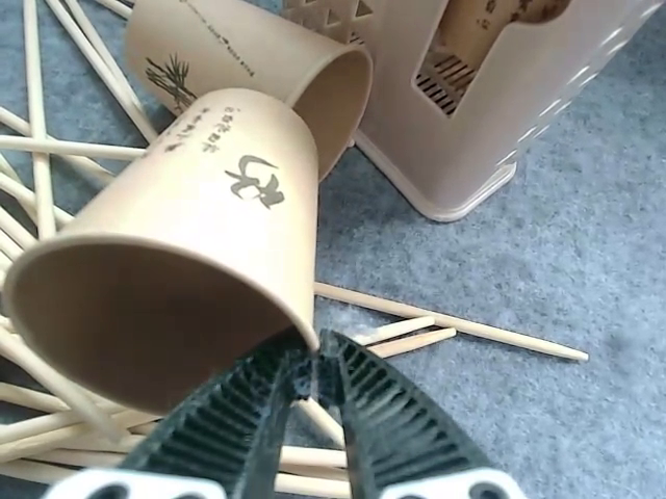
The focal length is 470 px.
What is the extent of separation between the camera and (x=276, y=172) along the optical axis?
0.405ft

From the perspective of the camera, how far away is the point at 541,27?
13.9 cm

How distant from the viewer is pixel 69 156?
0.665ft

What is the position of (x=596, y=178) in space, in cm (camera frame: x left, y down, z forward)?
(-14.5, -4.1, 27.1)

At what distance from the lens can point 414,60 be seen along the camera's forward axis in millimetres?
185

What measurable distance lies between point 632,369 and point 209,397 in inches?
8.29

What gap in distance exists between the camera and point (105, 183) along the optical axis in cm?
20.8

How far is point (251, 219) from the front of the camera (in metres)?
0.10

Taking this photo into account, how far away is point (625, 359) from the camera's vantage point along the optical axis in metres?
0.22

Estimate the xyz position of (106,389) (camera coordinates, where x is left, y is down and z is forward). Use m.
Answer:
(0.063, 0.037, 0.124)

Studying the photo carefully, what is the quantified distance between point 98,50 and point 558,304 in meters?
0.26

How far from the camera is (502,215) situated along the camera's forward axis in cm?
24.6

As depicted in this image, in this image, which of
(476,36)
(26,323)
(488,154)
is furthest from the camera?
(488,154)

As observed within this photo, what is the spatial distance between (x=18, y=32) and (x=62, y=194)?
0.10 metres

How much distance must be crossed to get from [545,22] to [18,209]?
208 millimetres

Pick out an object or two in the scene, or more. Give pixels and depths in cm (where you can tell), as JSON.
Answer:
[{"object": "fallen paper cup", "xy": [251, 62], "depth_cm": 17.0}, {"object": "printed paper cup", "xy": [186, 260]}]

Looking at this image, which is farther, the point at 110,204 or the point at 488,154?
the point at 488,154
